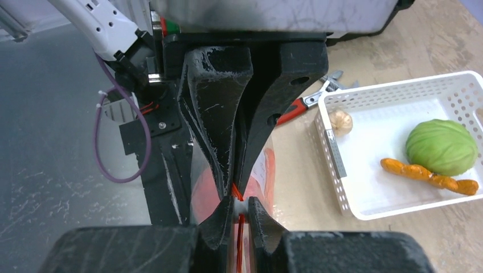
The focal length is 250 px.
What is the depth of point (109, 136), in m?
0.481
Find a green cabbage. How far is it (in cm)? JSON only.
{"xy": [441, 147], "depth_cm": 38.4}
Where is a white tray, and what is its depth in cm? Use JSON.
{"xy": [388, 107], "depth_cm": 49.8}
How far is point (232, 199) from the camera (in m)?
0.130
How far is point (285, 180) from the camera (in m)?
0.454
